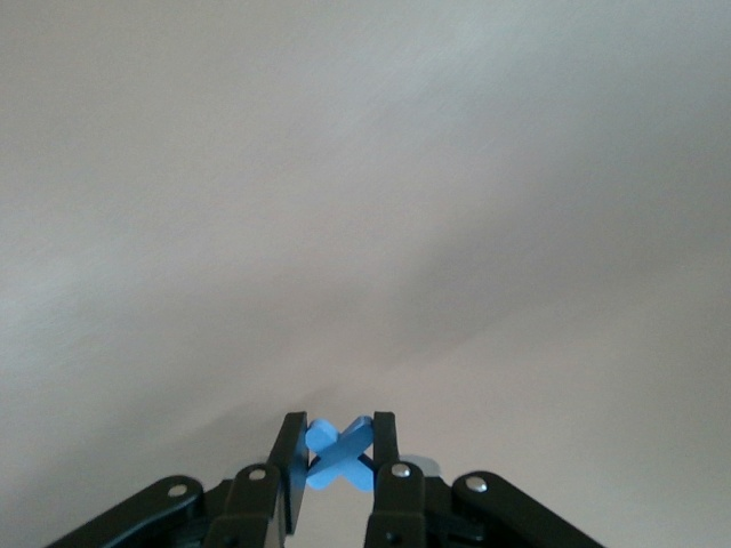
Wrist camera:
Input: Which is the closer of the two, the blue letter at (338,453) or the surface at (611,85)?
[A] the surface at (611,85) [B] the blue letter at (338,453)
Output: [B]
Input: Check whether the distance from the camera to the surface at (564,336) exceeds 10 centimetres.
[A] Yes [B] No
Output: [A]
